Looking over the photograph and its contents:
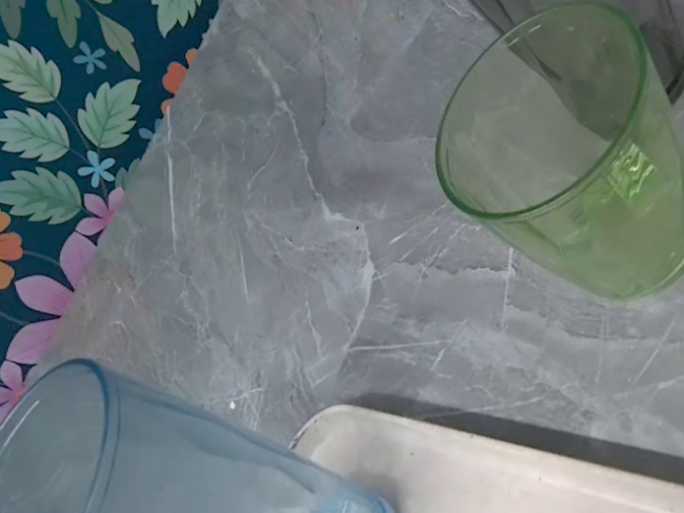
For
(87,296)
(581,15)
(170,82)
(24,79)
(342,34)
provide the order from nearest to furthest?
(581,15) → (342,34) → (87,296) → (24,79) → (170,82)

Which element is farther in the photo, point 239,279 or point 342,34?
point 342,34

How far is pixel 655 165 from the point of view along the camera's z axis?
200 mm

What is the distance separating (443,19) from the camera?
0.457 meters

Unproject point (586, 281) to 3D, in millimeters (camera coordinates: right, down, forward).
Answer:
(94, 9, 240)

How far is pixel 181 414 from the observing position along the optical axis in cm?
23.8

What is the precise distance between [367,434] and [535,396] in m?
0.094

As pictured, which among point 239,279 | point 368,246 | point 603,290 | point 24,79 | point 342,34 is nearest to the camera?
point 603,290

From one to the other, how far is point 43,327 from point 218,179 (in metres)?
0.278

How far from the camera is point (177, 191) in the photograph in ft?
2.053

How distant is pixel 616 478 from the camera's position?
0.223m

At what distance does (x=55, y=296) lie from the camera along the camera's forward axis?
2.473 feet

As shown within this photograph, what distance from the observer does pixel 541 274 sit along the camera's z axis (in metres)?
0.300

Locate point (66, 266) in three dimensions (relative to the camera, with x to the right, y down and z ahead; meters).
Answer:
(-0.258, 0.011, 0.759)

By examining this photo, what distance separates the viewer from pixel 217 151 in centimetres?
60.7

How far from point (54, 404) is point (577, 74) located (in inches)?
8.25

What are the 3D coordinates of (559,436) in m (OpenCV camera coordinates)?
(0.090, 0.070, 0.257)

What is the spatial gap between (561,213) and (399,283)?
0.583 feet

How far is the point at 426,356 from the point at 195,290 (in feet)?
0.801

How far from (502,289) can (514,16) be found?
0.401 ft

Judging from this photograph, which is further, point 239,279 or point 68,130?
point 68,130

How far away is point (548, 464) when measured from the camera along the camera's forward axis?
0.247 meters

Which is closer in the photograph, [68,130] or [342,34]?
[342,34]
